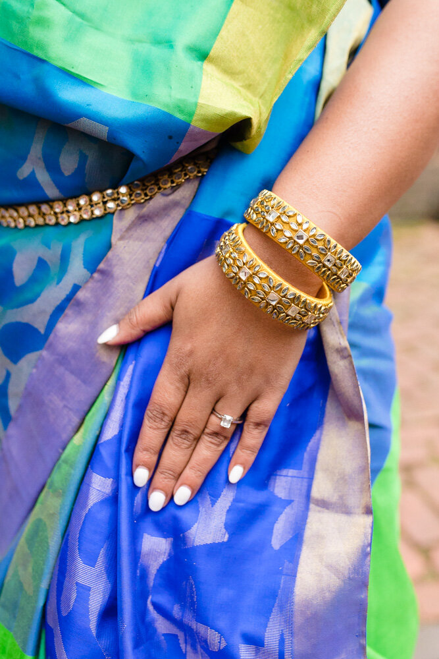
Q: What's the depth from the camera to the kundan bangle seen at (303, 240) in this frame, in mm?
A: Roughly 355mm
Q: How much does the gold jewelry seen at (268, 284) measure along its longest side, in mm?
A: Roughly 68mm
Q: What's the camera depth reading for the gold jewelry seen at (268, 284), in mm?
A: Roughly 355mm
